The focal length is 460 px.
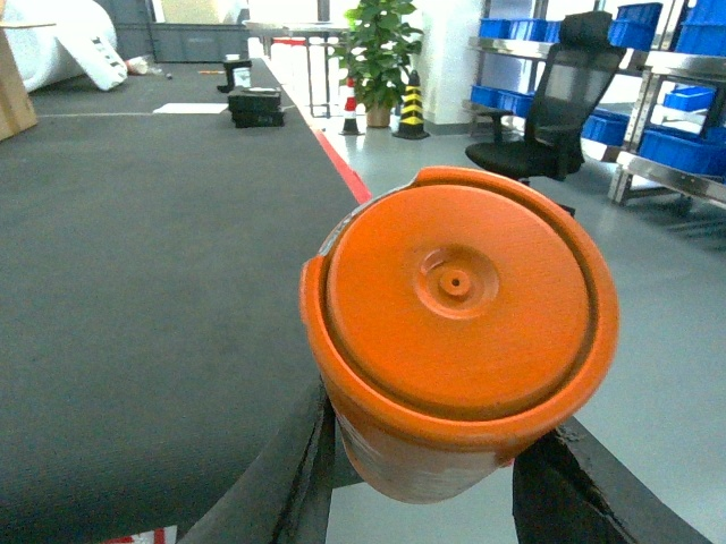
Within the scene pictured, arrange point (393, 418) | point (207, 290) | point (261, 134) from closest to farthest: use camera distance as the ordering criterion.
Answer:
point (393, 418) → point (207, 290) → point (261, 134)

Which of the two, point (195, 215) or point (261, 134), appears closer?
point (195, 215)

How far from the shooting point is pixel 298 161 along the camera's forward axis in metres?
1.00

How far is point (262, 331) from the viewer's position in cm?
47.4

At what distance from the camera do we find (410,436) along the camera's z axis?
63mm

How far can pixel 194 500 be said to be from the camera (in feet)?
1.15

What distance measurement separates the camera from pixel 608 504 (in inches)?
2.58

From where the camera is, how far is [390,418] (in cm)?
6.1

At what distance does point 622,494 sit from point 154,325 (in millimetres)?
487

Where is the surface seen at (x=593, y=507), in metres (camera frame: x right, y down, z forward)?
(0.033, 0.033, 0.067)

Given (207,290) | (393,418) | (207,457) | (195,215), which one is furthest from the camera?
(195,215)

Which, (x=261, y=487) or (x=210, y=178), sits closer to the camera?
(x=261, y=487)

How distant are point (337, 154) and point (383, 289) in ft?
3.34

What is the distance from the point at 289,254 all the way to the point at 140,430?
0.32 metres

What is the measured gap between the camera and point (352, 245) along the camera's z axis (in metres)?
0.07

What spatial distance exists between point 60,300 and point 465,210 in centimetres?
57.2

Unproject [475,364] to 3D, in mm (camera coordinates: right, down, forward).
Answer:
(14, 11, 63)

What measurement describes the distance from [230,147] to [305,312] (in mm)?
1119

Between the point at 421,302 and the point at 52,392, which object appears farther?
the point at 52,392

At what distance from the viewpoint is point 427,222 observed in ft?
0.23

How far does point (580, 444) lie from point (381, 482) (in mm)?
44

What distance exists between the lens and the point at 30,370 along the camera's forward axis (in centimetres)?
41.3

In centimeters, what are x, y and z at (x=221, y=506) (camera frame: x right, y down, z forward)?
(-2.2, 3.2, 6.6)
